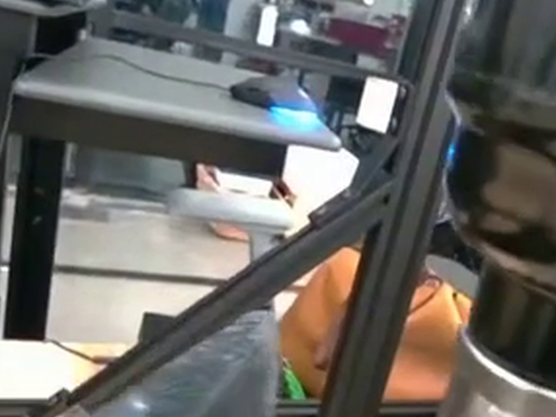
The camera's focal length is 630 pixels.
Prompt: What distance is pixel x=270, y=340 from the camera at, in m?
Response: 0.094

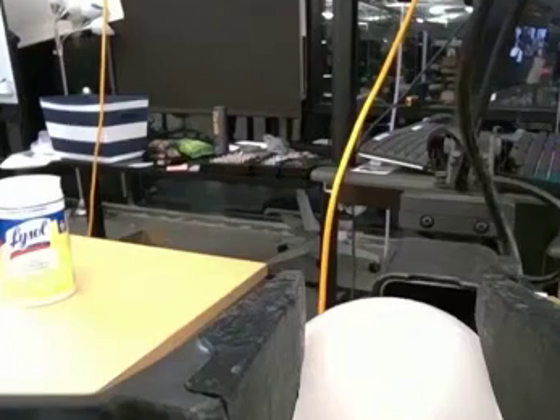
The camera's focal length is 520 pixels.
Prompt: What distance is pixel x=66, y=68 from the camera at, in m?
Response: 2.720

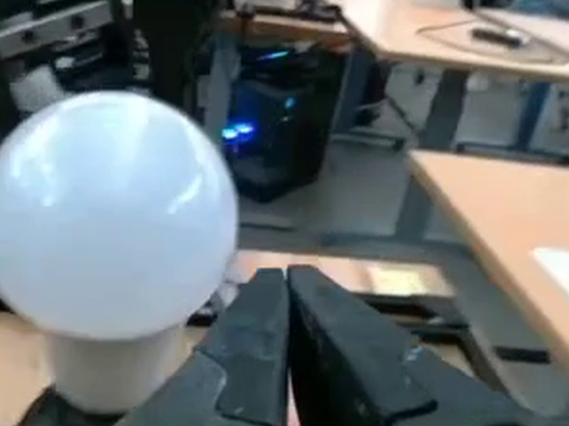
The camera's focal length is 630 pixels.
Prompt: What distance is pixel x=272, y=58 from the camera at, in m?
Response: 2.428

